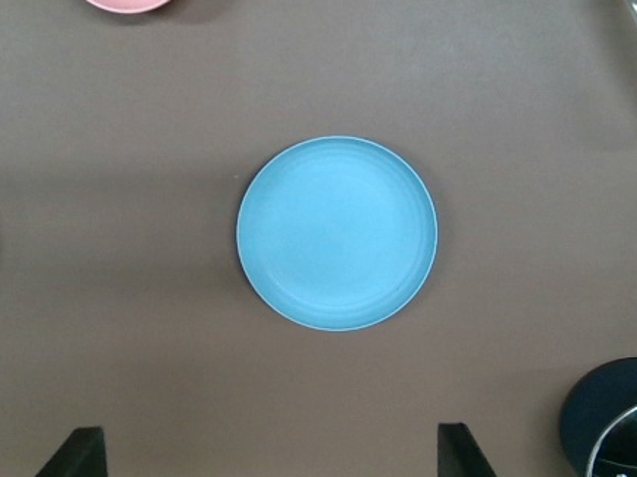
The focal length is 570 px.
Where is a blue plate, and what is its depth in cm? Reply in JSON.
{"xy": [338, 218], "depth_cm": 57.3}
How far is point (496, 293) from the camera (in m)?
0.588
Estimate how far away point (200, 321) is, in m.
0.606
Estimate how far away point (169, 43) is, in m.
0.545
